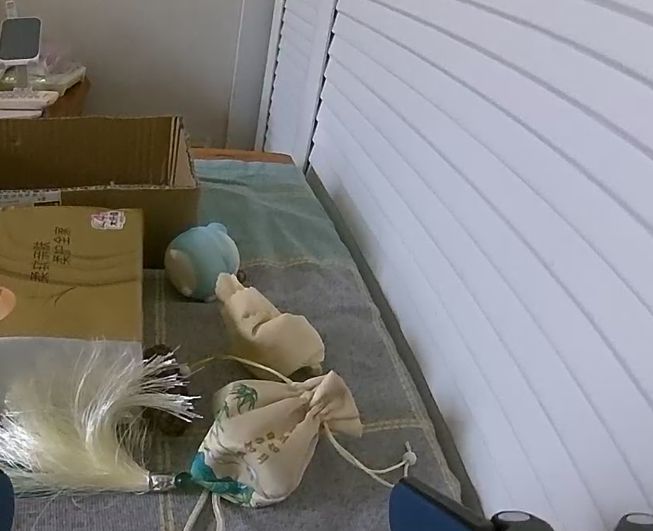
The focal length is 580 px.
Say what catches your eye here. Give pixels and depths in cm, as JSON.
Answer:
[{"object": "cream tassel", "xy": [83, 433], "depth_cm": 24.7}, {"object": "printed drawstring pouch", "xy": [275, 437], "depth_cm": 25.3}, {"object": "teal plush", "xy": [201, 265], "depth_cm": 36.1}, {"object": "cream plush", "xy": [271, 331], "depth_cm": 31.2}, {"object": "tan tissue pack", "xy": [52, 308], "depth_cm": 25.6}]

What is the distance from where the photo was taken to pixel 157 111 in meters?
1.083

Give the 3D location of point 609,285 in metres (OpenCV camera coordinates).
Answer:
(0.121, 0.005, 0.228)

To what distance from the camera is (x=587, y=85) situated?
0.240m

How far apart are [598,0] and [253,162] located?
412 mm

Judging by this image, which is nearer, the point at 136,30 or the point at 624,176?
the point at 624,176

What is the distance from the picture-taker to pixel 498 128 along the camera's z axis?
31.1cm

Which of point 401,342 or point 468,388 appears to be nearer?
point 468,388

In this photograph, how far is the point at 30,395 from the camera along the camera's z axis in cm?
24.6

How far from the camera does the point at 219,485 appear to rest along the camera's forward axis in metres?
0.252

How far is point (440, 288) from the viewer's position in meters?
0.370

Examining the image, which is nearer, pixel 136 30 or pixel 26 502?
pixel 26 502

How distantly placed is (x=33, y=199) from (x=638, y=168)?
0.338 meters

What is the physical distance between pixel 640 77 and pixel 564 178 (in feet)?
0.214

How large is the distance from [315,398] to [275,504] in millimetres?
54

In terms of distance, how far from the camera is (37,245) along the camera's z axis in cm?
29.6

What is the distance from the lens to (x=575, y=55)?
246 millimetres

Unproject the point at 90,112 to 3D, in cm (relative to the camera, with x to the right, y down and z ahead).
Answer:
(-43.9, -30.6, 104.1)
